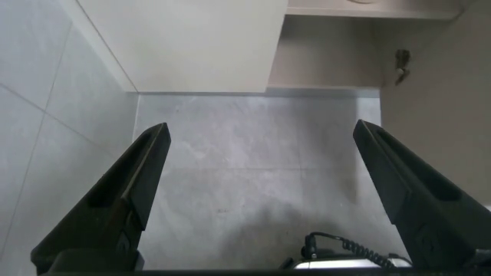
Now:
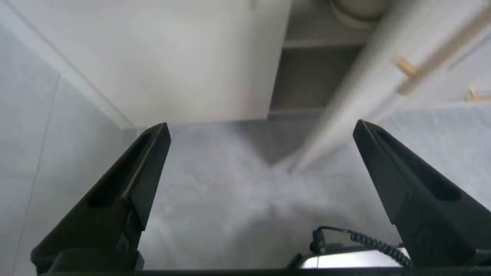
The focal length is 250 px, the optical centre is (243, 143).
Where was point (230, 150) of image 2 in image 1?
[228, 124]
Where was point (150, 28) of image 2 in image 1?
out of view
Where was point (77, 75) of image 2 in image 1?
[89, 28]
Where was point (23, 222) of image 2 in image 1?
[31, 155]
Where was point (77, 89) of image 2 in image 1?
[87, 44]
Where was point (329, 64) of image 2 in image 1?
[328, 46]
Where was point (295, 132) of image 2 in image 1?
[292, 111]
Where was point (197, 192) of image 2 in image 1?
[194, 161]
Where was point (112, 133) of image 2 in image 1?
[116, 95]
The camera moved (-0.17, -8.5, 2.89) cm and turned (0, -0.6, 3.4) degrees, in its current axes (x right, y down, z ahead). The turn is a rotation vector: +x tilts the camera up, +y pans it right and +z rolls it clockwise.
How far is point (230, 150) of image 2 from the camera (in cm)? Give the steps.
Match in image 1: (228, 124)
Lens distortion: small
Without the rotation = (228, 124) rotated by (0, 0.6, -3.4) degrees = (230, 125)
Shift in y = 125 - 150 = -25 px
Pixels from centre = 125 - 143 = -18 px
Depth = (focal length * move down - pixels from centre * move ahead) / shift = (250 * (-8.5) - (-18) * 2.89) / (-25) = (-2125 - (-52.02)) / (-25) = -2072.98 / (-25) = 82.9 cm
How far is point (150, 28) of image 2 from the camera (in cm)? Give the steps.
Match in image 1: out of view, so can't triangulate
Estimated depth: about 39.0 cm
